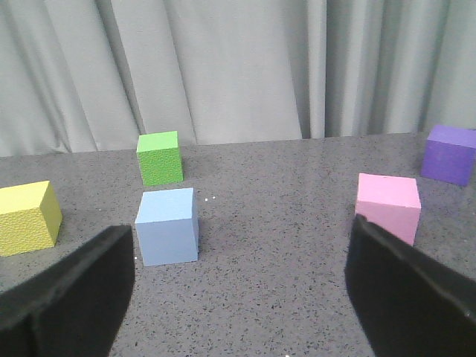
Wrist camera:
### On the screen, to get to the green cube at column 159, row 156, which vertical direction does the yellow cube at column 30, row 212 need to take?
up

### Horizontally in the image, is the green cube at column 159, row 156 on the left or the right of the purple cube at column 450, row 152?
left

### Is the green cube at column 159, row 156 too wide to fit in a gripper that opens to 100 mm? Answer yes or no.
no

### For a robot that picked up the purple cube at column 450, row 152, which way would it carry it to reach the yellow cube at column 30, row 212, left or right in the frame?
left

